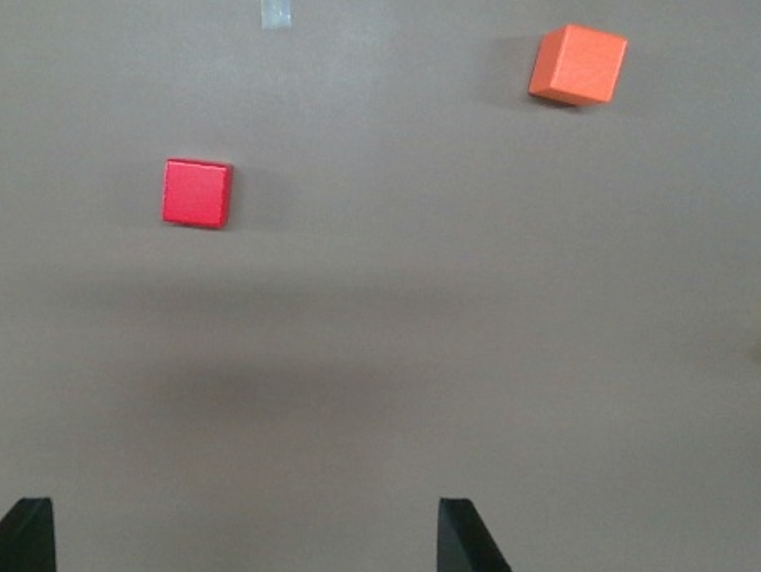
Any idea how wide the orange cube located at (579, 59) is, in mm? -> 62
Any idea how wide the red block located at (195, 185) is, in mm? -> 51
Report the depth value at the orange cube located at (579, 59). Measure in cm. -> 49.4
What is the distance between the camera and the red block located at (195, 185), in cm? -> 51.0
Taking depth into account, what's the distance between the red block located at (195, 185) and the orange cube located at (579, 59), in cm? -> 31.1
